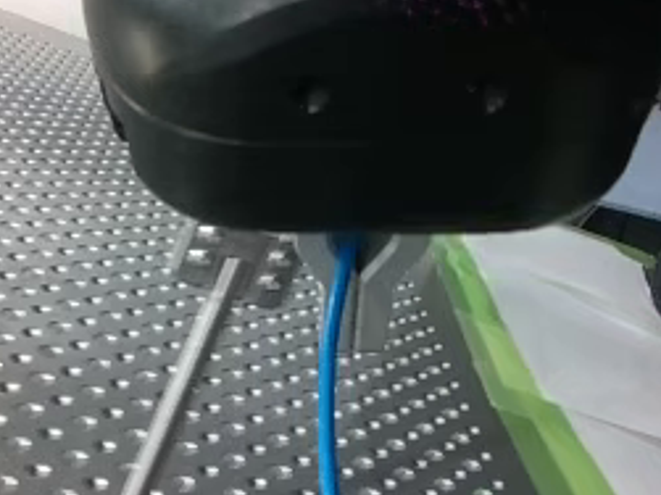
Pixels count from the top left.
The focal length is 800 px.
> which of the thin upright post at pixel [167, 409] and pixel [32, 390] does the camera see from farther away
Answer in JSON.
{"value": "pixel [32, 390]"}
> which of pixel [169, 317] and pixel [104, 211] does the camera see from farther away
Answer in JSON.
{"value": "pixel [104, 211]"}
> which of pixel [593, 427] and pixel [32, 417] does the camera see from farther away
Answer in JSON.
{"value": "pixel [593, 427]"}
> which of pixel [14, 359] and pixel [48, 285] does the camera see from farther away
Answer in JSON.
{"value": "pixel [48, 285]"}
